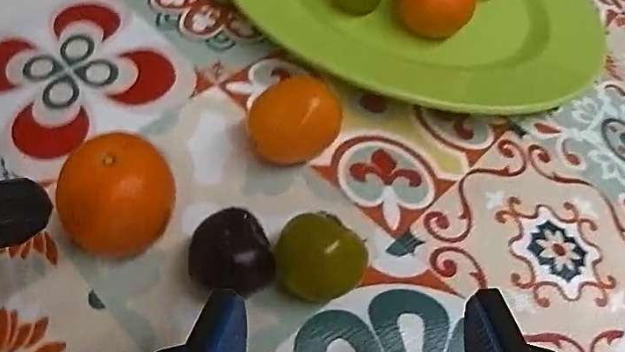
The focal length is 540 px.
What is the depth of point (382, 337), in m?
0.168
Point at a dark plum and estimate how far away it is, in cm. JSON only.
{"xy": [230, 250], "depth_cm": 15.4}
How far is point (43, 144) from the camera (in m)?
0.187
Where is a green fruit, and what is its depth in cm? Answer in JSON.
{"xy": [318, 255], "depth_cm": 15.9}
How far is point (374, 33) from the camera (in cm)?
25.9
